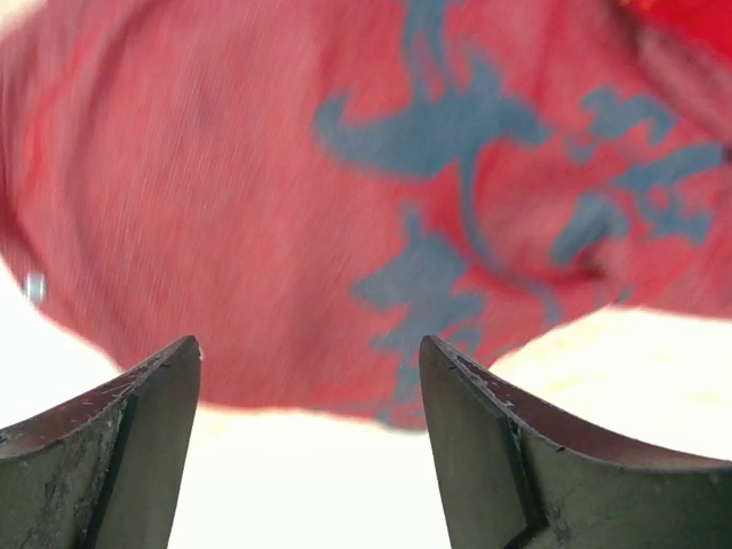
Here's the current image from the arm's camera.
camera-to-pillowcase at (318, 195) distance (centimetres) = 27.7
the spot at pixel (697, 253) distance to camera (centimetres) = 41.6
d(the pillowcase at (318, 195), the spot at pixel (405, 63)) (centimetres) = 10.1
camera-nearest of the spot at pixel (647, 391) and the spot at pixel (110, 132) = spot at pixel (110, 132)
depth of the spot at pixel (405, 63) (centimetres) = 30.2
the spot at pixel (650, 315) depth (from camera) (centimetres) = 44.1
